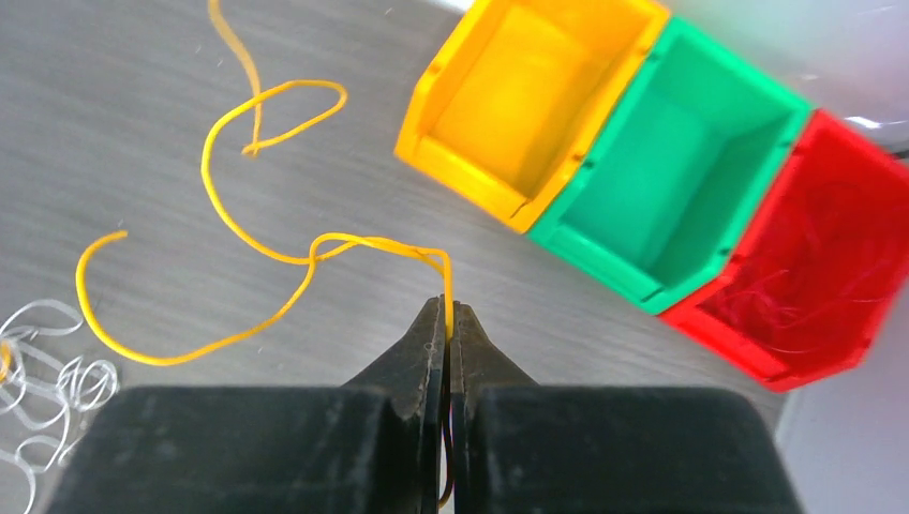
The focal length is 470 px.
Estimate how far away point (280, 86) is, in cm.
38.3
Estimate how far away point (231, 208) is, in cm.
37.9
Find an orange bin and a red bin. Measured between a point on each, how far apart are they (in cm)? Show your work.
Orange bin: pixel (532, 70), depth: about 39.1 cm
Red bin: pixel (787, 315), depth: about 38.1 cm
Gap in the image plane: about 29.5 cm
Depth gap = 39.1 - 38.1 = 1.0 cm
Distance = sqrt(gap in the image plane^2 + depth gap^2) = sqrt(29.5^2 + 1.0^2) = 29.5 cm
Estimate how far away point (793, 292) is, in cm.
38.8
